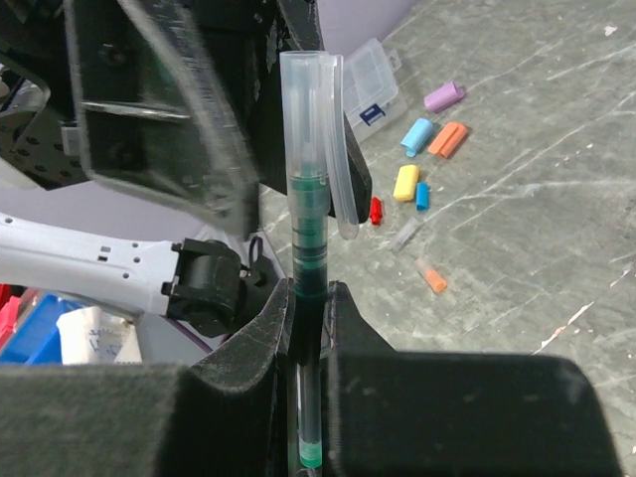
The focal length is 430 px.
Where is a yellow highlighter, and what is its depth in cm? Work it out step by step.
Pixel: (407, 173)
Edges: (402, 201), (410, 165)
Span in pixels = √((410 - 402)² + (201 - 165)²) = 37 px
Real span ≈ 4.3 cm
Depth = focal length × real span / span in pixels = 430 × 4.3 / 37 = 50.0 cm
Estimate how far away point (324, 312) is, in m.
0.11
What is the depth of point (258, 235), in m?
0.64
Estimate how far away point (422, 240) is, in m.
0.45
